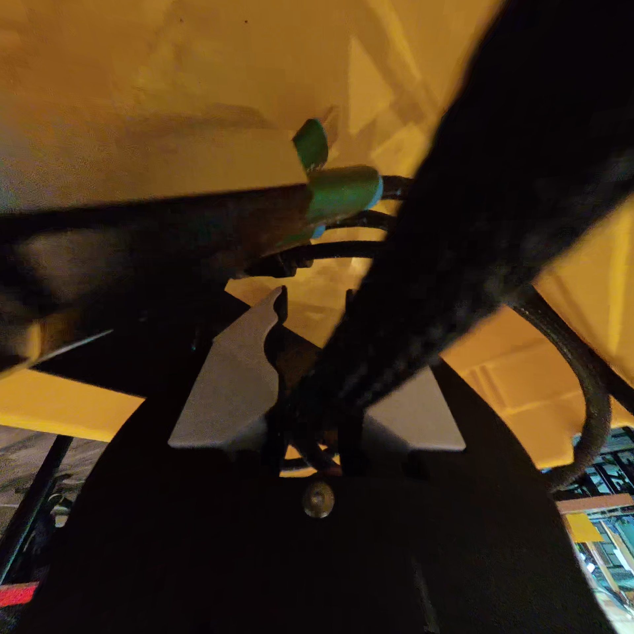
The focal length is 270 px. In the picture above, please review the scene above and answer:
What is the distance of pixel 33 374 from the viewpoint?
17.6 centimetres

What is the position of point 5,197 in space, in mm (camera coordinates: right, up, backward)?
(-34, 13, -29)

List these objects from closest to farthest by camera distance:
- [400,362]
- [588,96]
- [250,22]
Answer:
[588,96] → [400,362] → [250,22]

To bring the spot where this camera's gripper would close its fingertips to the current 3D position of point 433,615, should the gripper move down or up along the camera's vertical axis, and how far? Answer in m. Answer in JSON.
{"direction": "down", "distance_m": 0.057}

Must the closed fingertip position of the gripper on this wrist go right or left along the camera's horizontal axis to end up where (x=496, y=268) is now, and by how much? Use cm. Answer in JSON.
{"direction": "right", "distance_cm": 2.5}

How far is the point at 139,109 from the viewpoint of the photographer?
9.6cm

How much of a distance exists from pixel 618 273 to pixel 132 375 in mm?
164

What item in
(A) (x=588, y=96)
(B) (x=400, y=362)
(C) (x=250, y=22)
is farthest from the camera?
(C) (x=250, y=22)

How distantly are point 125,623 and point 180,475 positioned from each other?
22 mm

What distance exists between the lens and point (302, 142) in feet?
0.28

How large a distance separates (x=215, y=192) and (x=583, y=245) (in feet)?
0.34

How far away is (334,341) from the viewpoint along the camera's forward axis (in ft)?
0.20

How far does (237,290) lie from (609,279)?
0.16 m

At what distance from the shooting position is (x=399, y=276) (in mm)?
45

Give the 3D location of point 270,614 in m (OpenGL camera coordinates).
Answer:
(-0.006, -0.042, -0.038)

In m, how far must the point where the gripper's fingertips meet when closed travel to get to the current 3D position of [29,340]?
0.12

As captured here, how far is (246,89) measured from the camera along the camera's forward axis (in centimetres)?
9.4

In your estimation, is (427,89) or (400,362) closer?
(400,362)

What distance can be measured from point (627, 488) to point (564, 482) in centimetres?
624.4

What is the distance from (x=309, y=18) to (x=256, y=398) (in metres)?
0.12

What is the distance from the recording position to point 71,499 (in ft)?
10.25

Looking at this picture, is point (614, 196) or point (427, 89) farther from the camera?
point (427, 89)

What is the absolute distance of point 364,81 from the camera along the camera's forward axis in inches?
3.73

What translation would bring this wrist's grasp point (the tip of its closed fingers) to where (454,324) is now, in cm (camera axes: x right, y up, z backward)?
(2.2, -1.6, 10.8)

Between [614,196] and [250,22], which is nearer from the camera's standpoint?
[614,196]

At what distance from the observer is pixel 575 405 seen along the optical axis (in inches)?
4.75

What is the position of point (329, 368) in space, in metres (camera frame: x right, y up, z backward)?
(0.003, -0.012, -0.063)
